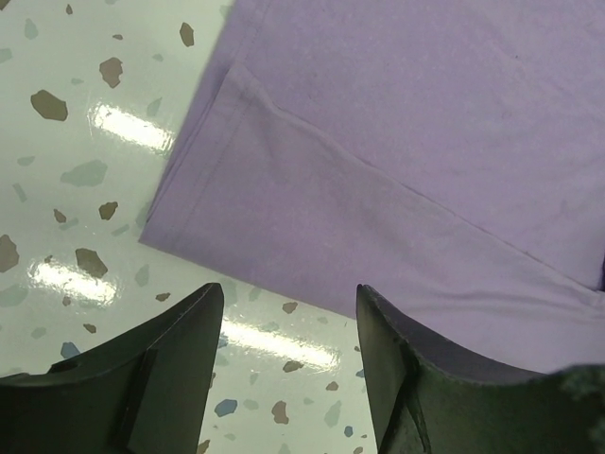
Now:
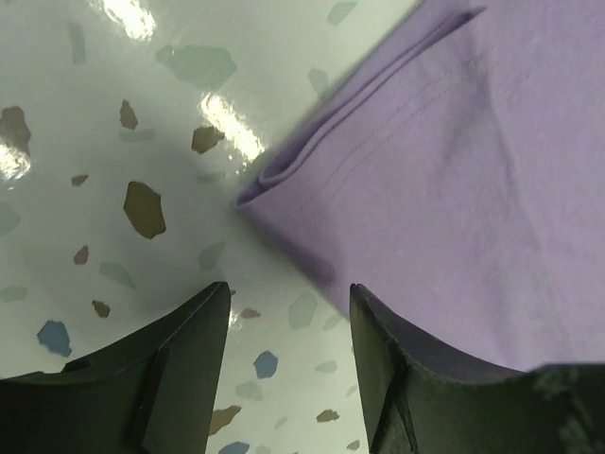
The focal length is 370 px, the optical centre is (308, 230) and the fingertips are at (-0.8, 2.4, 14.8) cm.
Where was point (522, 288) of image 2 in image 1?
[403, 217]
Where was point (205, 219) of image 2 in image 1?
[128, 255]
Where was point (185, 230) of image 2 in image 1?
[119, 265]
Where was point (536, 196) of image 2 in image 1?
[354, 148]
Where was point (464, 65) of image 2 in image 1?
[241, 98]
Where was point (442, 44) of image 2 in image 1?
[220, 94]
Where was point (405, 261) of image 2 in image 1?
[283, 233]
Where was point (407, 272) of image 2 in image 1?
[291, 240]
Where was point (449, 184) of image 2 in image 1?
[286, 170]
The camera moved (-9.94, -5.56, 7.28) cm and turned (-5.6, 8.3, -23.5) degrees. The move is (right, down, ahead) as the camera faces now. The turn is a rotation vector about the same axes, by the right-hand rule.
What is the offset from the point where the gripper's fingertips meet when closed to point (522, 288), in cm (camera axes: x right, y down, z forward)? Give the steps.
Match in image 1: (403, 217)
Lens distortion: small
Without the rotation = (403, 217) rotated by (5.6, -8.3, 23.5) degrees = (354, 210)
Parallax in x = 354 - 522 = -168 px
Pixels from centre = 354 - 308 = 46 px
Depth = (focal length * move right - pixels from centre * move ahead) / parallax = (370 * (-9.94) - 46 * 7.28) / (-168) = (-3677.8 - 334.88) / (-168) = -4012.68 / (-168) = 23.9 cm
Right of the camera ~ 14.0 cm
Down from the camera ~ 3.9 cm
From the fingertips = (right, down, depth) - fingertips = (14.0, 3.9, 23.9) - (-0.8, 2.4, 14.8) = (14.8, 1.5, 9.1) cm
Is that point where the fingertips would close? no
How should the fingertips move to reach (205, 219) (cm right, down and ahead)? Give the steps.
Match in image 1: (128, 255)
Lens distortion: small
Without the rotation = (128, 255) rotated by (5.6, -8.3, 23.5) degrees = (69, 128)
Parallax in x = 69 - 205 = -136 px
Pixels from centre = 69 - 308 = -239 px
Depth = (focal length * move right - pixels from centre * move ahead) / parallax = (370 * (-9.94) - (-239) * 7.28) / (-136) = (-3677.8 - (-1739.92)) / (-136) = -1937.88 / (-136) = 14.2 cm
Right of the camera = (x - centre x) * depth / focal length = (205 - 308) * 14.2 / 370 = -4.0 cm
Down from the camera = (y - centre y) * depth / focal length = (219 - 230) * 14.2 / 370 = -0.4 cm
From the fingertips = (right, down, depth) - fingertips = (-4.0, -0.4, 14.2) - (-0.8, 2.4, 14.8) = (-3.2, -2.8, -0.6) cm
Is that point where the fingertips would close? no
